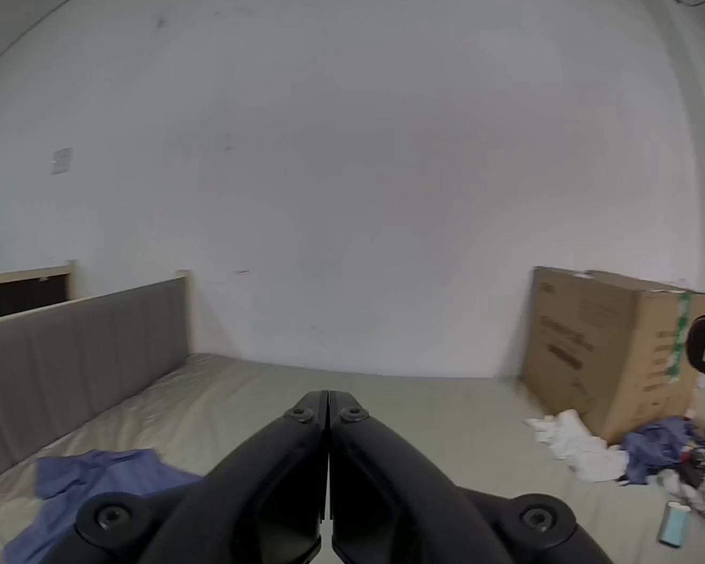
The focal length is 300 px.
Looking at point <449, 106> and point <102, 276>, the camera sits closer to point <449, 106>.
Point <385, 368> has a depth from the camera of 126.1 centimeters.
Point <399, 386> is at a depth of 114.0 centimeters.
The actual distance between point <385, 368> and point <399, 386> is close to 13.5 centimeters.
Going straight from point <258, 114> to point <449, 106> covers 82.0 centimeters.
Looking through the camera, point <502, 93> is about 106.9 centimeters away.
